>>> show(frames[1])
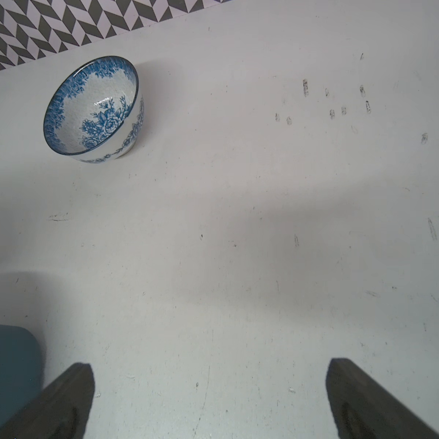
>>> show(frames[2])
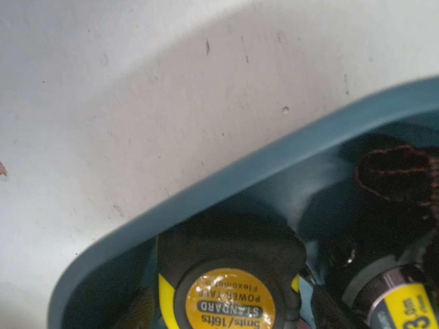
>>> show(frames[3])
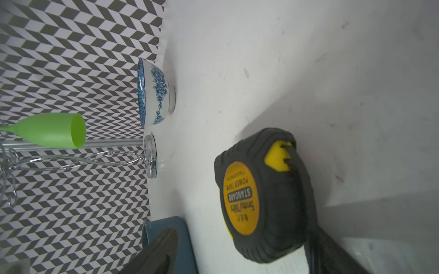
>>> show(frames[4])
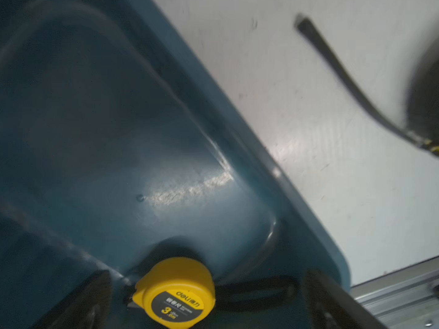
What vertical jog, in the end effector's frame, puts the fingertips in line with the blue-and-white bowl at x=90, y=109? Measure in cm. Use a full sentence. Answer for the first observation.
The tool-frame vertical offset from the gripper line to the blue-and-white bowl at x=90, y=109 comes out to 7.6 cm up.

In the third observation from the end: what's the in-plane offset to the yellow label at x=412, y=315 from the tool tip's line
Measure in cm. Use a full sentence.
The horizontal and vertical correction to target the yellow label at x=412, y=315 is 8.2 cm right and 0.0 cm down.

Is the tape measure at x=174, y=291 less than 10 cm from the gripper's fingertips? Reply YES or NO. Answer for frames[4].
YES

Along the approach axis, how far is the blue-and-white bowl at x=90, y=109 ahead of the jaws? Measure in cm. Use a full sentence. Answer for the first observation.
In the gripper's forward direction, the gap from the tips to the blue-and-white bowl at x=90, y=109 measures 27.9 cm.

